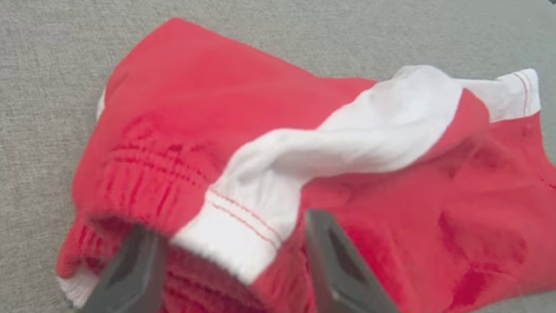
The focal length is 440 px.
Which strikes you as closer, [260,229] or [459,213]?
[260,229]

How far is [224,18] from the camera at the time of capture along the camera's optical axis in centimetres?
26.2

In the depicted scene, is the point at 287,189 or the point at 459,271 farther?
the point at 459,271

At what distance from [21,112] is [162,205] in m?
0.106

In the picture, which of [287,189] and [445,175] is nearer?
[287,189]

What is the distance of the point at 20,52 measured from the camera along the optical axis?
0.609 feet

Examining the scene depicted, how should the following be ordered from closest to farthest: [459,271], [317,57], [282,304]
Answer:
[282,304], [459,271], [317,57]

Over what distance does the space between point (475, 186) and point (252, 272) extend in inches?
6.04

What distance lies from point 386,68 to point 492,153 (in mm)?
103

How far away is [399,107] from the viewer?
0.541 feet

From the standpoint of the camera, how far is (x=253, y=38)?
0.860 ft

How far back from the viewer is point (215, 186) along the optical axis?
0.348 ft

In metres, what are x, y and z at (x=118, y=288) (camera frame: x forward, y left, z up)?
(0.080, 0.030, -0.025)

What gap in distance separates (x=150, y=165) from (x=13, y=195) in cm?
7.6

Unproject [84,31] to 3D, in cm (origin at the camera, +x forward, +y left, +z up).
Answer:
(20.9, 9.3, 6.0)

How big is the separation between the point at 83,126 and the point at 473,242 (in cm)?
17.9

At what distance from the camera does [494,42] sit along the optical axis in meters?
0.417

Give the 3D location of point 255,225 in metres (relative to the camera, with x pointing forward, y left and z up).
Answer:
(0.107, 0.006, -0.017)

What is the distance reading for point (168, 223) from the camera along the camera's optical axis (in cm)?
9.7

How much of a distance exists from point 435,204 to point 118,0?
18.9cm

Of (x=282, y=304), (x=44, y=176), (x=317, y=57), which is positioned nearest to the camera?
(x=282, y=304)

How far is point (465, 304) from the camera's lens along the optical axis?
0.193 meters

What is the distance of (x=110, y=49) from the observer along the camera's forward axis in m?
0.209
